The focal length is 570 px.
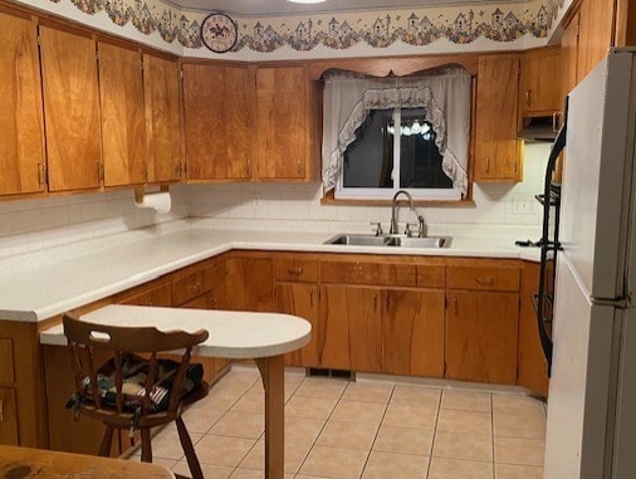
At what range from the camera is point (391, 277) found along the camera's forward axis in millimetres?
3570

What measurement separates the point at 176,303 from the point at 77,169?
868 mm

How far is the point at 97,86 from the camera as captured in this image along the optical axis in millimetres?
3024

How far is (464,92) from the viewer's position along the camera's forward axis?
391cm

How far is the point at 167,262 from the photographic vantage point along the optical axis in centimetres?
310

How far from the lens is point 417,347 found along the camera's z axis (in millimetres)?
3582

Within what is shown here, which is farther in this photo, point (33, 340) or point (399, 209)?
point (399, 209)

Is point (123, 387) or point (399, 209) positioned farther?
point (399, 209)

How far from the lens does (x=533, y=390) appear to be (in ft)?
11.2

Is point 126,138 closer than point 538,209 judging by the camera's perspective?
Yes

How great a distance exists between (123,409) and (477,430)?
1.91 m

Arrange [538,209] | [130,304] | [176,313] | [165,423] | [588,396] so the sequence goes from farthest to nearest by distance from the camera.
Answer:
1. [538,209]
2. [130,304]
3. [176,313]
4. [165,423]
5. [588,396]

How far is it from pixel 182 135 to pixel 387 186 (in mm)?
1507

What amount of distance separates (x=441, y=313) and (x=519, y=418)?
0.73m

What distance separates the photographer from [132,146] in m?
3.34

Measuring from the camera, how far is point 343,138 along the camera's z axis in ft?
13.7

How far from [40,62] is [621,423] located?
268 cm

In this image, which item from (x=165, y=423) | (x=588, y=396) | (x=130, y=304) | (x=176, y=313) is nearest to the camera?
(x=588, y=396)

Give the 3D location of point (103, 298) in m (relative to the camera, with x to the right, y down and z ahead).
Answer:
(-0.94, 0.26, 2.56)

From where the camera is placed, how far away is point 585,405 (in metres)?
1.05

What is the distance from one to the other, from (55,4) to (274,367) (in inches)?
78.8

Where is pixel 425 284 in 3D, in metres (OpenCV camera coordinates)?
(0.66, 0.28, 3.52)

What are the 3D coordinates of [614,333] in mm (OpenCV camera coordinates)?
(526, 168, 1008)
